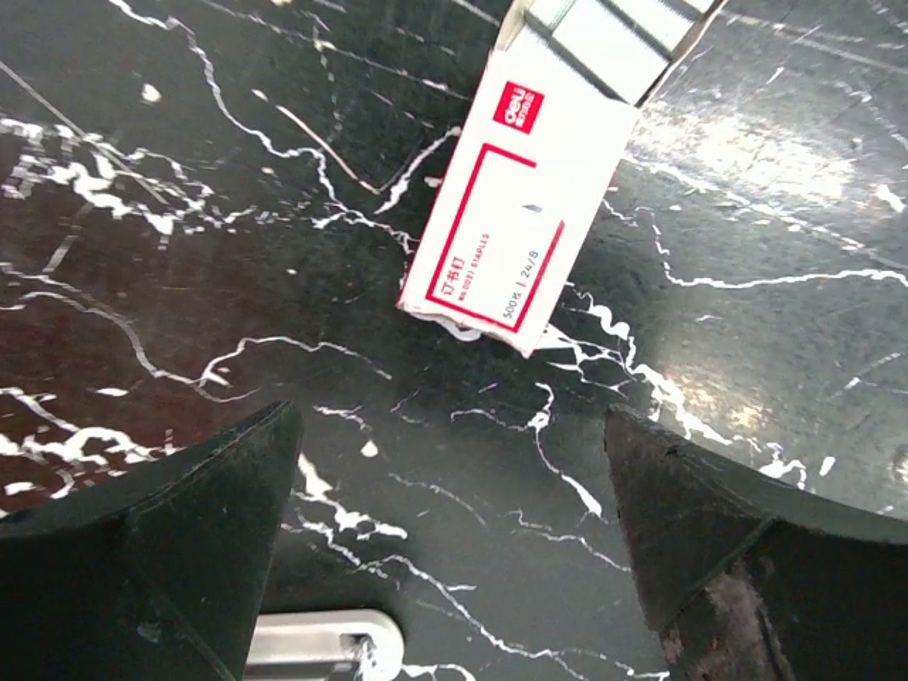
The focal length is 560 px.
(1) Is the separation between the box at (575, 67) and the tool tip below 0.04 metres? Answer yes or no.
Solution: no
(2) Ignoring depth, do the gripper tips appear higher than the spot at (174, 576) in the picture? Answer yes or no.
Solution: yes
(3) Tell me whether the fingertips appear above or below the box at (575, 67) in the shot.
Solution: below
